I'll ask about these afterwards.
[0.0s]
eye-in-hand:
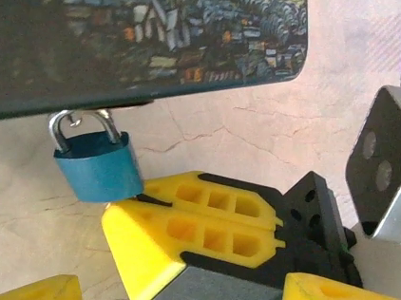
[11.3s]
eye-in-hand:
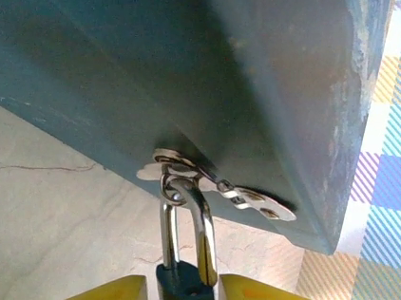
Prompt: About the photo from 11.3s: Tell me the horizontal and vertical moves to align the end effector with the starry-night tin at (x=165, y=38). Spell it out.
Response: left two millimetres, up sixty-six millimetres

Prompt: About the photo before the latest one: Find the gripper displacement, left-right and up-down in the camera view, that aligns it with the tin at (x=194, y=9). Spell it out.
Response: right three millimetres, up sixty-four millimetres

